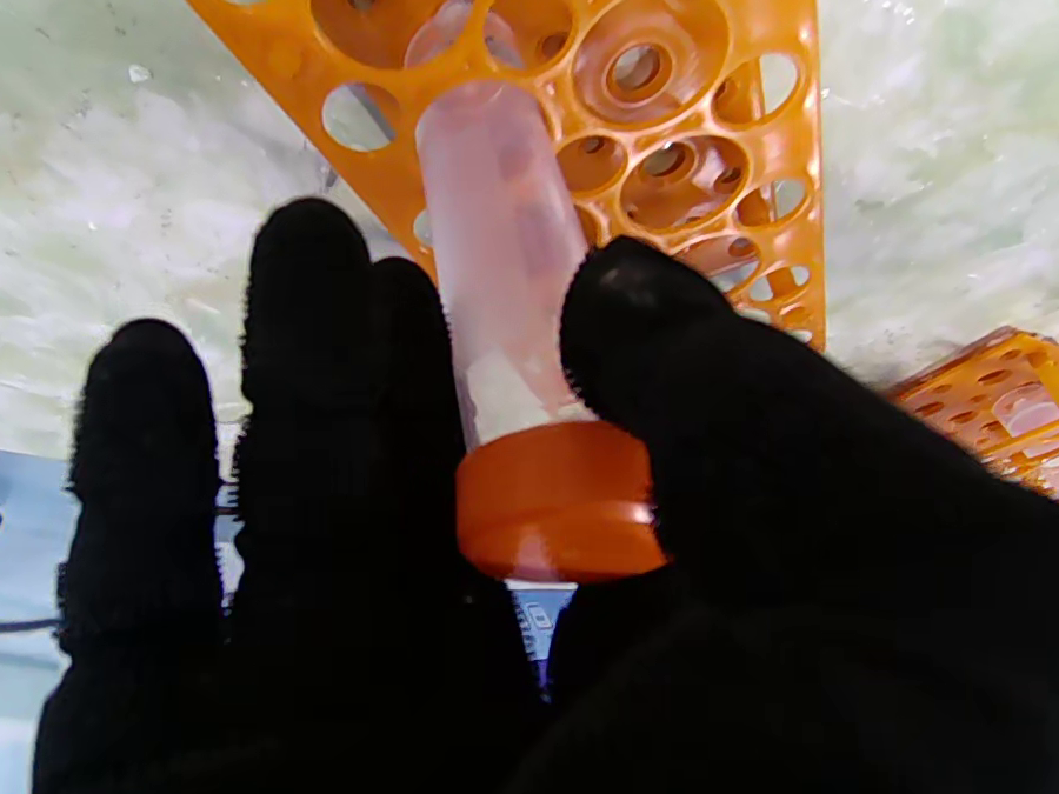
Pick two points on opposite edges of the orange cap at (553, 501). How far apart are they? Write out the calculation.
Physical span ~ 2.3 cm
Edges: (541, 425), (566, 582)
Span in pixels = sqrt((566 - 541)**2 + (582 - 425)**2) = 159 px
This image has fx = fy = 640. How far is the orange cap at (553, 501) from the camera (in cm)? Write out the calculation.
Depth = focal length * physical span / span in pixels = 640 * 2.3 / 159 = 9.3 cm
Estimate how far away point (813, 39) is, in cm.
12.5
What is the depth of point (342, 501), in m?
0.087
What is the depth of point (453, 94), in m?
0.128
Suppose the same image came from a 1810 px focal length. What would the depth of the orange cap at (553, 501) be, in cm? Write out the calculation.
Depth = focal length * physical span / span in pixels = 1810 * 2.3 / 159 = 26.2 cm
